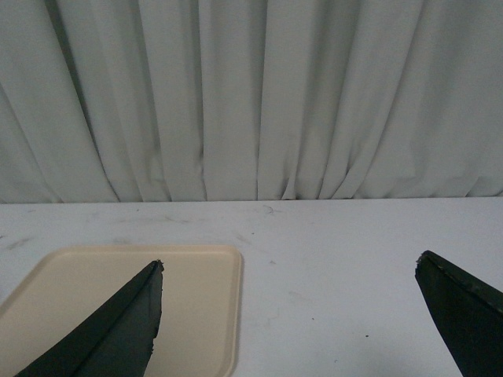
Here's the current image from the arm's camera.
- lateral and vertical end effector move to the plate at column 189, row 314: Left: 9 cm / down: 26 cm.
- the plate at column 189, row 314 along-axis offset from the fingertips: 19 cm.
